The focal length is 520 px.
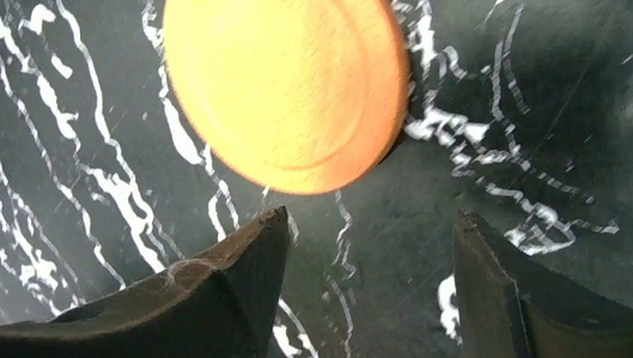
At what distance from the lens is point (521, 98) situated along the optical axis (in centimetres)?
13.9

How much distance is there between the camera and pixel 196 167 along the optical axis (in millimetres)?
219

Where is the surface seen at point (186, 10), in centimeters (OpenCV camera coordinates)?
(-4.2, -5.6, 17.7)

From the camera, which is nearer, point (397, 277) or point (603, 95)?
point (603, 95)

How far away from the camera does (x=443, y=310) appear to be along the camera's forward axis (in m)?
0.186

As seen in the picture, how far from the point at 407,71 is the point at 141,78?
11.3 centimetres

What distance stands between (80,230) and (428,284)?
0.614ft

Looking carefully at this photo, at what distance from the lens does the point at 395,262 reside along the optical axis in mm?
188

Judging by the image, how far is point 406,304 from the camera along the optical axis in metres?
0.194

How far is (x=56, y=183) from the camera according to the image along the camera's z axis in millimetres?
276

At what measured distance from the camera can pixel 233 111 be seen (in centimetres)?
18.6

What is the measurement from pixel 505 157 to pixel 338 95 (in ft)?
0.180

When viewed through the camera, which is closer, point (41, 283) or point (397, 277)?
point (397, 277)

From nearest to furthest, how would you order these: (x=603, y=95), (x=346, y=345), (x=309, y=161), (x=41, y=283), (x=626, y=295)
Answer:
(x=603, y=95) < (x=626, y=295) < (x=309, y=161) < (x=346, y=345) < (x=41, y=283)

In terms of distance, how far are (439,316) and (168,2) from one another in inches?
5.71

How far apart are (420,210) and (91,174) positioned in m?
0.162

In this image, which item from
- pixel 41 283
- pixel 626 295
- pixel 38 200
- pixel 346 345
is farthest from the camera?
pixel 41 283

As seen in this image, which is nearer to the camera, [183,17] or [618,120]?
[618,120]

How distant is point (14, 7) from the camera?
232 mm

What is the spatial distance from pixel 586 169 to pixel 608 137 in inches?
0.45

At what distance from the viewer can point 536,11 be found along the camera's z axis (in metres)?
0.127

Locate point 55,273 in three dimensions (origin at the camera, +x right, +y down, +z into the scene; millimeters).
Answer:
(-145, 53, 317)

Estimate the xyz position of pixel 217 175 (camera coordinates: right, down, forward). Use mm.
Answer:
(-39, -2, 215)
